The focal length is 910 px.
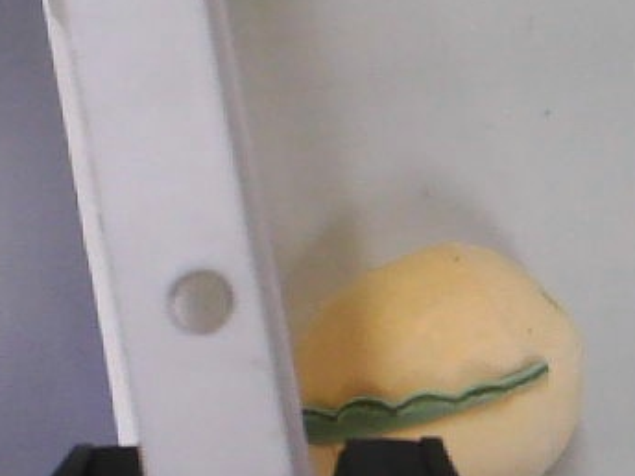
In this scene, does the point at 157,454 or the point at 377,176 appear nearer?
the point at 157,454

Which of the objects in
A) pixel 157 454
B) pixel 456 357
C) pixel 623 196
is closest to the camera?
pixel 157 454

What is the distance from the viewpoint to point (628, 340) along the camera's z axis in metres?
0.322

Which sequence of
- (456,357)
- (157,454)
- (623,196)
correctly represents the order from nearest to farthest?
1. (157,454)
2. (456,357)
3. (623,196)

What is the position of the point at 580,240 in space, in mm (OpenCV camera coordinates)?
(91, 1, 326)

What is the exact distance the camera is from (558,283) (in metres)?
0.320

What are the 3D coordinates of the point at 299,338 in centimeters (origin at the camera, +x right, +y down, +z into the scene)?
(-0.5, 3.1, 27.7)

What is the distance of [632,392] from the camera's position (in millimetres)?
318

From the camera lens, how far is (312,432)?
0.779 ft

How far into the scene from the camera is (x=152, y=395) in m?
0.079

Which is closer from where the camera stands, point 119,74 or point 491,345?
point 119,74

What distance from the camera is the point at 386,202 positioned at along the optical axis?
1.024 ft

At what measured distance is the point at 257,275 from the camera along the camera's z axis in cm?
8.2

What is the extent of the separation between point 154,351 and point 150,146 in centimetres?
1.9

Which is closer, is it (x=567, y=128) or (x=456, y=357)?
(x=456, y=357)

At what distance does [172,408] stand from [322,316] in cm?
18.1

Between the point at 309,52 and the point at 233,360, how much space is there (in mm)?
252

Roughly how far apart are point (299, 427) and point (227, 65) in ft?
0.113

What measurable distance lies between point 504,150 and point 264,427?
0.260 meters

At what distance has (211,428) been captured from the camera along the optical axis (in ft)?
0.261

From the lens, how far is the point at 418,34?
32.9 centimetres

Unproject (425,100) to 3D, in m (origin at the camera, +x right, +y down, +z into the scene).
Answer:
(0.037, -0.048, 0.324)

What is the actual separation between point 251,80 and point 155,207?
0.789ft
